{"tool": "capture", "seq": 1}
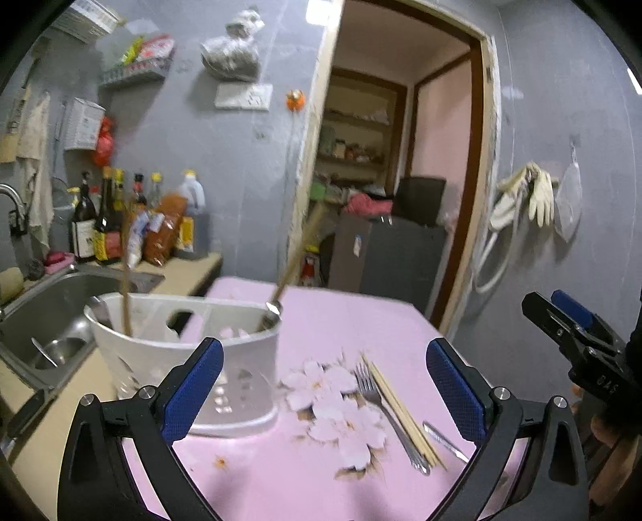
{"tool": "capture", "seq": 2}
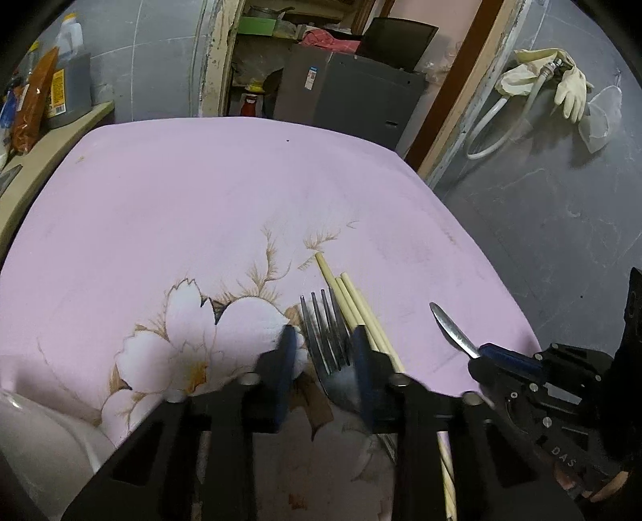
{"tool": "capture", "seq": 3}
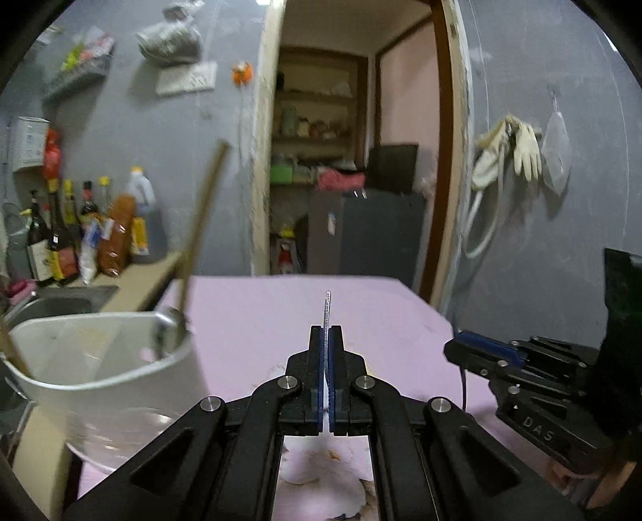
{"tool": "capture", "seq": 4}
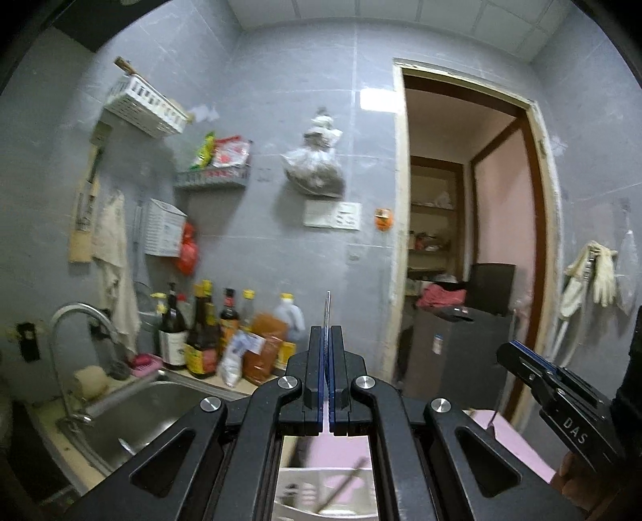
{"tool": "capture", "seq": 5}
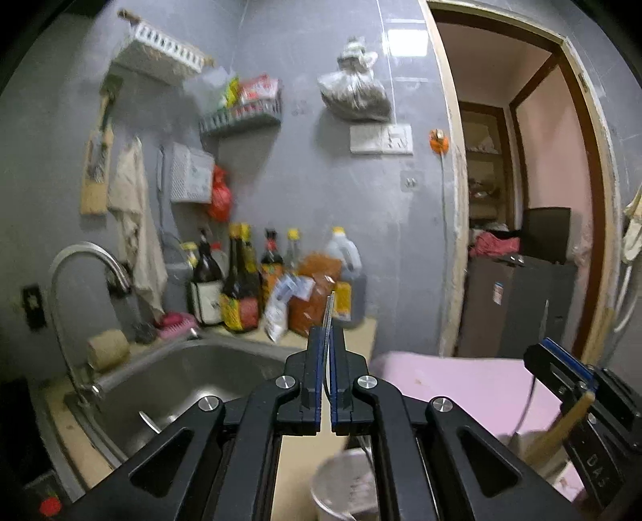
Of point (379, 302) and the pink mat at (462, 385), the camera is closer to the pink mat at (462, 385).
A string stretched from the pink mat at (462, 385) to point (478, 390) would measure 3.4 centimetres.
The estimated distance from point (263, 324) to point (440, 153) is 66.3 centimetres.
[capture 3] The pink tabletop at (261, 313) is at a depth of 36.2 centimetres.
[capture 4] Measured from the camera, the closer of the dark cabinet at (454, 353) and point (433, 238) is the dark cabinet at (454, 353).
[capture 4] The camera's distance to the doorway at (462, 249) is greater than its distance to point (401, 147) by 108.9 centimetres.
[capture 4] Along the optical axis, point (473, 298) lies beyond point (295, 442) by 104.1 centimetres.
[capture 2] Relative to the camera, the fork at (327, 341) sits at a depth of 12.8 centimetres.
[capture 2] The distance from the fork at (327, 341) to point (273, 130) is 24.2 centimetres.
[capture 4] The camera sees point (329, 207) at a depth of 74.9 centimetres.
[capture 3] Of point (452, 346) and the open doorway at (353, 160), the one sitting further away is the open doorway at (353, 160).
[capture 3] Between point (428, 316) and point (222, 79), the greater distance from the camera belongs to point (222, 79).
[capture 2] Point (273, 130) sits 24.9 centimetres from the camera.
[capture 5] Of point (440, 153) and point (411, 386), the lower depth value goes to point (411, 386).
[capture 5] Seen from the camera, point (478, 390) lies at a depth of 31.4 centimetres.
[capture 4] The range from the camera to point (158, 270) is 67.8 centimetres.
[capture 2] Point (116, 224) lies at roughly 12.5 centimetres from the camera.
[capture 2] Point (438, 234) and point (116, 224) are 27.5 centimetres apart.
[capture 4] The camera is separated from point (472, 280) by 148.0 centimetres.
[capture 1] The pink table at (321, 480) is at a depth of 16.4 centimetres.
